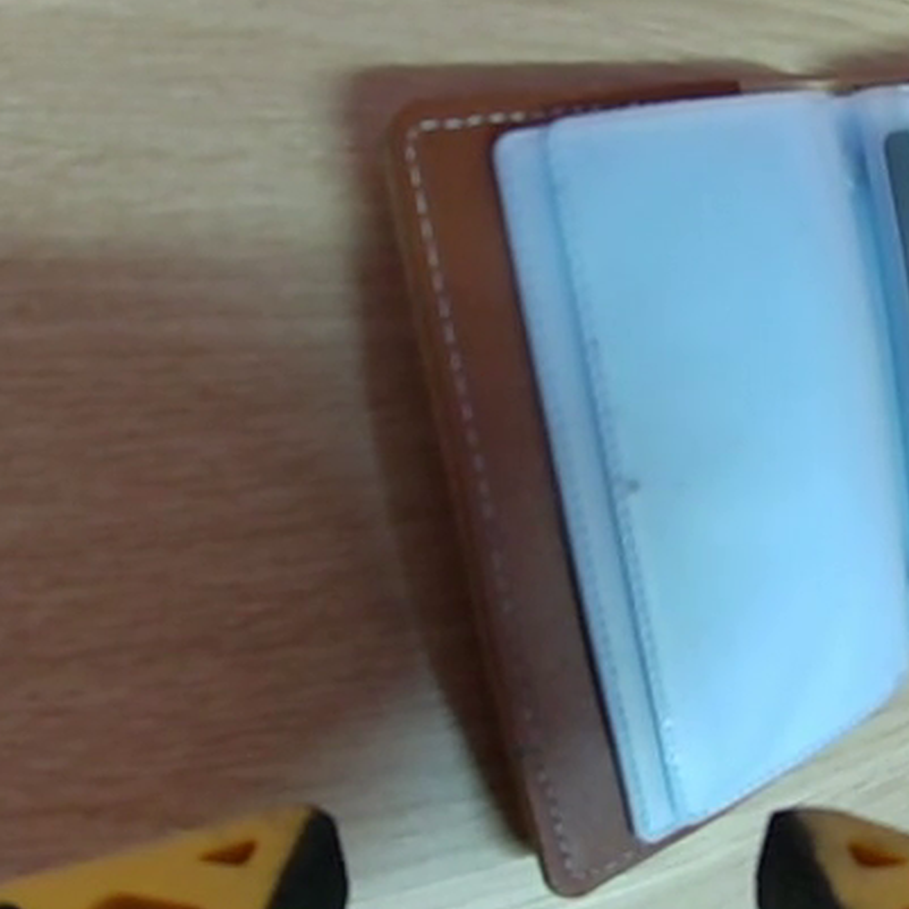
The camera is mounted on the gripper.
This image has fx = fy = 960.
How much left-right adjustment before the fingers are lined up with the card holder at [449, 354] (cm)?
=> 1 left
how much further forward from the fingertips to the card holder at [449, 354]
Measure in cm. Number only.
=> 4
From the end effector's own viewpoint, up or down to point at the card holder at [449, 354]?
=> up
